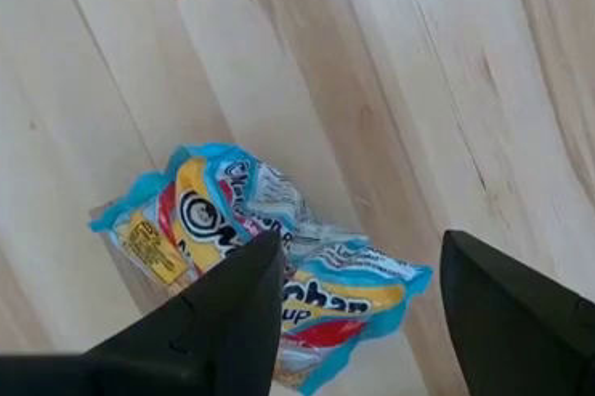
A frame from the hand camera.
The axial distance from the jaws to the packet at [198, 209] is 8.5 cm.
The packet at [198, 209] lies to the gripper's left.
